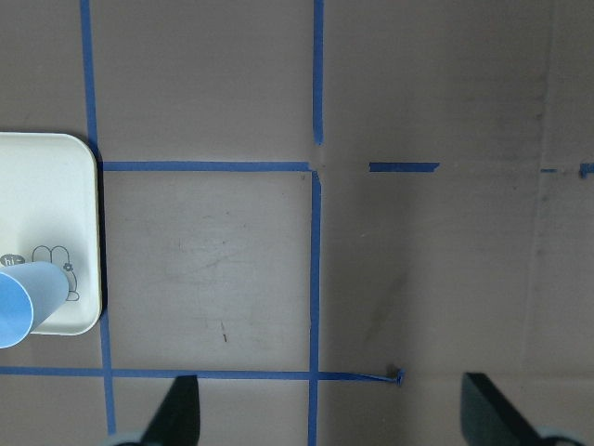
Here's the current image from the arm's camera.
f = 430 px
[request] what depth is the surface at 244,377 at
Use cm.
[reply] 49.8 cm
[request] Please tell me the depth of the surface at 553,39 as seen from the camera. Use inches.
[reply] 17.2 in
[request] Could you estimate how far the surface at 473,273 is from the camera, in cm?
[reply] 47.4 cm
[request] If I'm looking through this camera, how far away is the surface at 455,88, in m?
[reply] 0.445 m
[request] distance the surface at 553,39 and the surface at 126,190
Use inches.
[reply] 18.6 in
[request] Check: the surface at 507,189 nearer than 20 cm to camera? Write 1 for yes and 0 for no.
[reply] 0
